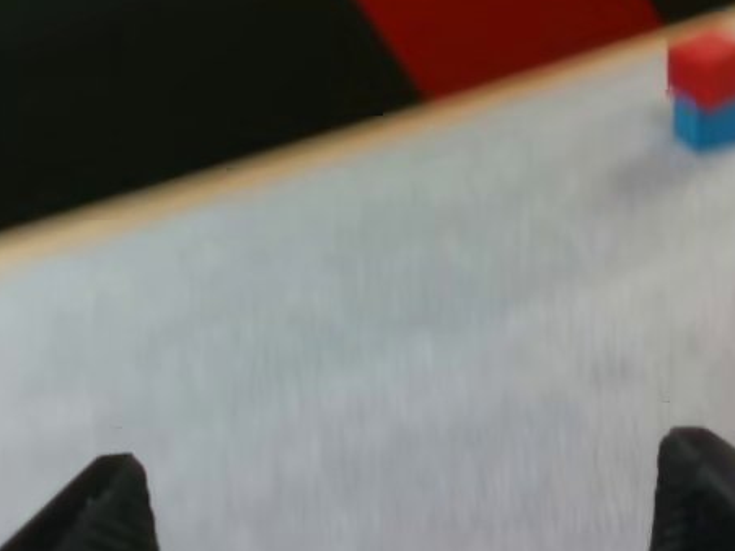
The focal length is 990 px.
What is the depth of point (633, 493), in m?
0.464
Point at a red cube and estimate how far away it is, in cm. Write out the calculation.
Position in the image: (709, 64)
Endpoints: (710, 31), (710, 108)
Size in pixels = 108 - 31 = 77 px
True size: about 5.3 cm
Distance from the camera = focal length * true size / size in pixels = 990 * 5.3 / 77 = 68.1 cm
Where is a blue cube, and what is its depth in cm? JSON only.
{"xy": [706, 129], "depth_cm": 69.0}
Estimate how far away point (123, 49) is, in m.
1.056
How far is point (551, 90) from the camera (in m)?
0.825
